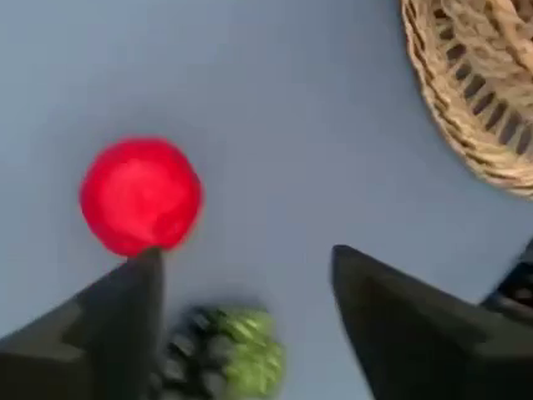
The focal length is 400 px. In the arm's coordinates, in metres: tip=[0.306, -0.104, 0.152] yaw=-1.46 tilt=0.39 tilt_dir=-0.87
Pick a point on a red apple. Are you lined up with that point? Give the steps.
Red apple: pixel (141, 197)
Where the gripper would land: (167, 206)
Gap right in the picture: about -0.013 m
Gap up in the picture: about 0.006 m
Picture right, in the arm's axes = (cos(yaw), sin(yaw)) = (cos(-1.46), sin(-1.46)) = (0.111, -0.994)
Picture up, in the arm's axes = (-sin(yaw), cos(yaw)) = (0.994, 0.111)
Move = gap right * picture right + gap up * picture up = -0.013 * (0.111, -0.994) + 0.006 * (0.994, 0.111) = (0.005, 0.014) m
New position = tip + move = (0.306, -0.104) + (0.005, 0.014) = (0.311, -0.090) m
Distance to move = sqrt(0.005^2 + 0.014^2) = 0.015 m
Lined up (within 0.02 m)? 0.015 < 0.02, so yes
